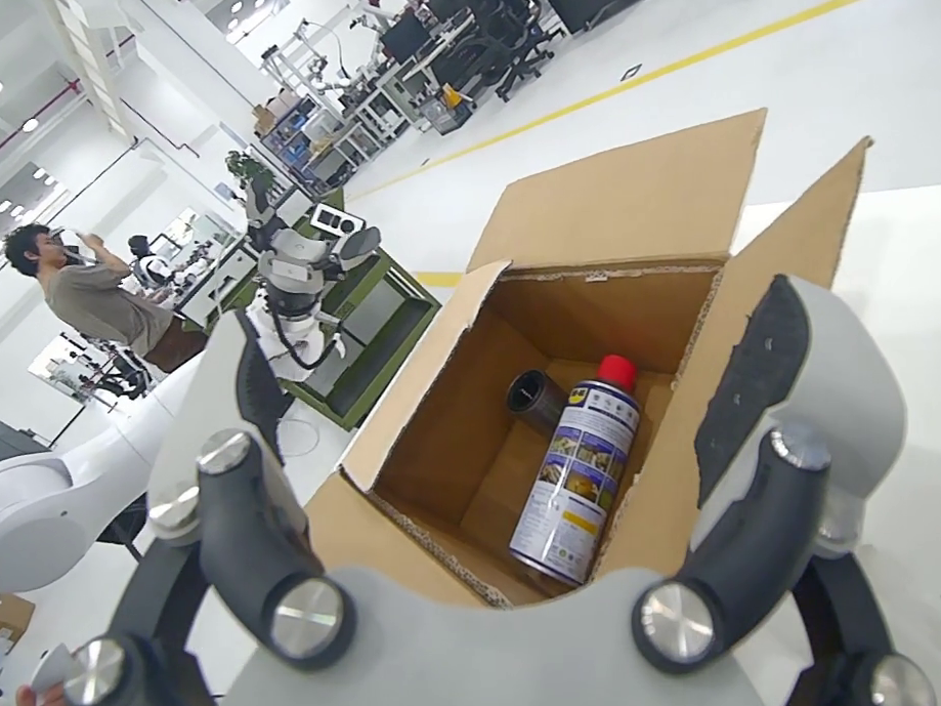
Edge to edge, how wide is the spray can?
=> Around 6.5 centimeters.
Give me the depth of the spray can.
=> Around 39.1 centimeters.
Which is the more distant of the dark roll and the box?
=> The dark roll.
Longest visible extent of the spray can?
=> Around 19.3 centimeters.
